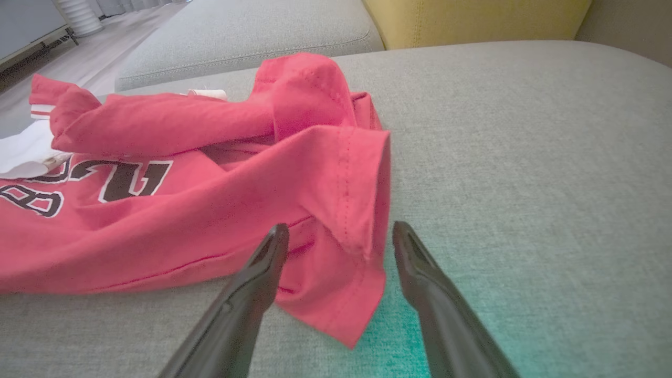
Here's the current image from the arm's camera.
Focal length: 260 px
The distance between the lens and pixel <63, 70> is 1.713 meters.
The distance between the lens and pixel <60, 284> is 0.114 meters.
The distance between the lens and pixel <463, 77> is 0.237 meters.
